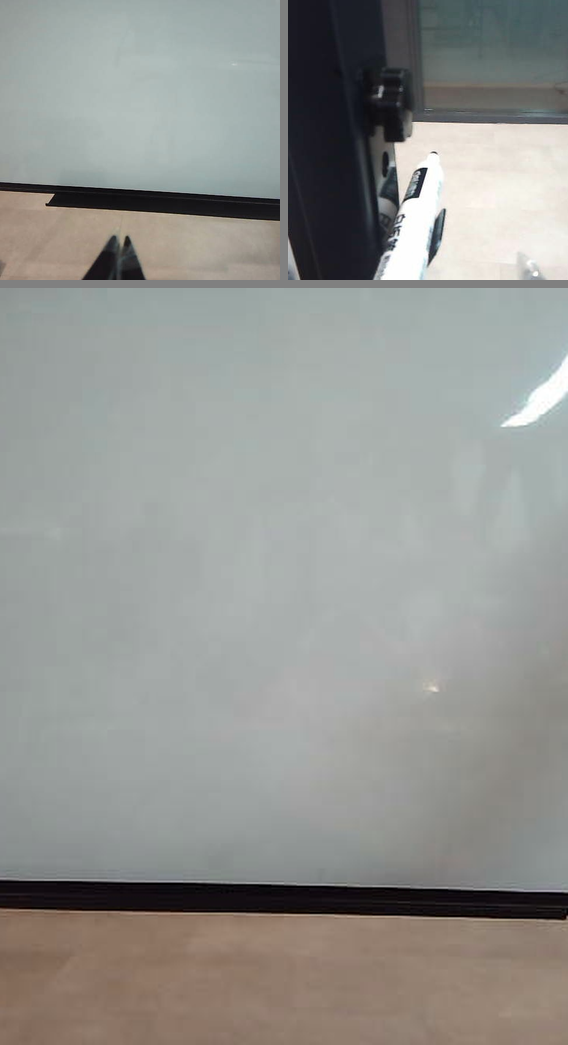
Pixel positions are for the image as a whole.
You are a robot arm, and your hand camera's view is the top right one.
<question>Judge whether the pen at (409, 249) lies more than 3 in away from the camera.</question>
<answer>Yes</answer>
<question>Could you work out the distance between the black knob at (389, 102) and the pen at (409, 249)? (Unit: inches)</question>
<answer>1.9 in</answer>
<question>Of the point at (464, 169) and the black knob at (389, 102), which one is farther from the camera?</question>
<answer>The point at (464, 169)</answer>
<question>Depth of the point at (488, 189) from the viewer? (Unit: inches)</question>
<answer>61.8 in</answer>
